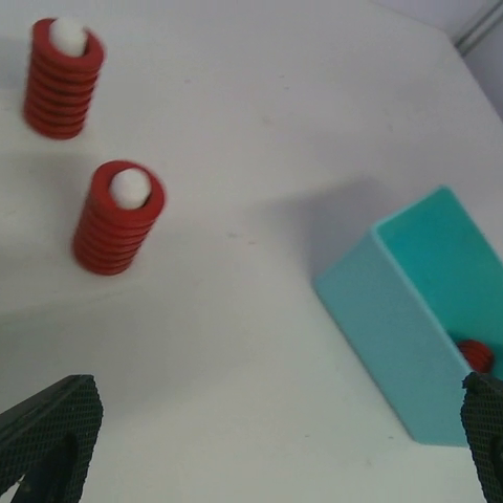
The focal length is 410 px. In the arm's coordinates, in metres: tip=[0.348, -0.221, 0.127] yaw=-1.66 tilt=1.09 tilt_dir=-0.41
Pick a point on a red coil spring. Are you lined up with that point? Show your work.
Red coil spring: pixel (479, 355)
Going straight down, the gripper lands at: (141, 453)
Offset right in the image ≈ 0.218 m
Offset up in the image ≈ 0.070 m
Image right, in the arm's axes = (cos(yaw), sin(yaw)) = (cos(-1.66), sin(-1.66)) = (-0.089, -0.996)
Image up, in the arm's axes = (-sin(yaw), cos(yaw)) = (0.996, -0.089)
Move = offset right · image right + offset up · image up = 0.218 · (-0.089, -0.996) + 0.070 · (0.996, -0.089) = (0.050, -0.223) m
Goal = tip + move = (0.348, -0.221) + (0.050, -0.223) = (0.398, -0.444) m
Length of the move = √(0.050² + (-0.223)²) = 0.229 m
Lined up (within 0.02 m)? 0.229 ≥ 0.02, so no
